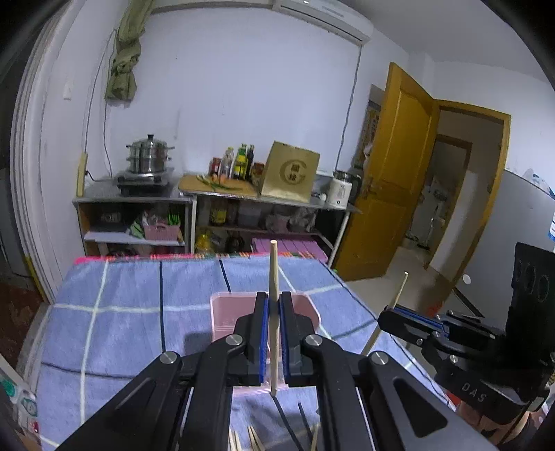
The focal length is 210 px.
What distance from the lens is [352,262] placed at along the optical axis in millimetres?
1758

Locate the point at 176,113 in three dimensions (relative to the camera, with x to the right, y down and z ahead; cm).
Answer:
(-67.5, -88.4, 115.3)

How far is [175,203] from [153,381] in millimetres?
1185

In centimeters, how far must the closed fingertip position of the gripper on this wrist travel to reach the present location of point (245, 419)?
25.5

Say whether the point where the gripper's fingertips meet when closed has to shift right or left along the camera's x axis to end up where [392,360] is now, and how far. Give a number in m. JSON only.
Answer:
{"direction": "right", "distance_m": 0.043}

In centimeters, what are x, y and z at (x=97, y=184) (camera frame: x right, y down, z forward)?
(-112.3, -37.3, 96.1)

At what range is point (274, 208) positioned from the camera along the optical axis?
168.3 cm

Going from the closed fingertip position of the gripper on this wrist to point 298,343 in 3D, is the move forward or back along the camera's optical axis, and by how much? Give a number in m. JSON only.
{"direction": "back", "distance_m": 0.053}

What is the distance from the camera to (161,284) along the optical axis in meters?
0.44

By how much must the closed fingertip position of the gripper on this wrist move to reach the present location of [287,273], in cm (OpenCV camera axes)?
(3.3, 5.3, 46.9)

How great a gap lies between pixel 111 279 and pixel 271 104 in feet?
4.84

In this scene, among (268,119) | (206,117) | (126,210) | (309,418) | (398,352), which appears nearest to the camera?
(309,418)

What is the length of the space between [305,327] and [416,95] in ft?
6.50

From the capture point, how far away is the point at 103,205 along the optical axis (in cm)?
97.4

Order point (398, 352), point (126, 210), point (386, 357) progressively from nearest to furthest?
point (386, 357), point (398, 352), point (126, 210)

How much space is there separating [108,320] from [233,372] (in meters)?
0.41

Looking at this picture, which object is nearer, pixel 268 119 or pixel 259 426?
pixel 259 426

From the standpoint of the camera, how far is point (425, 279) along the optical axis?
89.82 inches

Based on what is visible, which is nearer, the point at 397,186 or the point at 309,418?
the point at 309,418

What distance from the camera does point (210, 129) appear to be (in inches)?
50.66

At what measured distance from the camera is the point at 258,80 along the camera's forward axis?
1198 millimetres

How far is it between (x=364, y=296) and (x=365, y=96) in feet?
5.87

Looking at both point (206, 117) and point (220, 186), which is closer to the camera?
point (220, 186)

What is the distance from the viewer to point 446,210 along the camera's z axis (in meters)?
3.12

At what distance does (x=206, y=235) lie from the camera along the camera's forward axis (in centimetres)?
154.4

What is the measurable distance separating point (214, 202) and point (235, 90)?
2.714 feet

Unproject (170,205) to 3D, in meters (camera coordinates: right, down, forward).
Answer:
(-0.584, -0.207, 1.080)
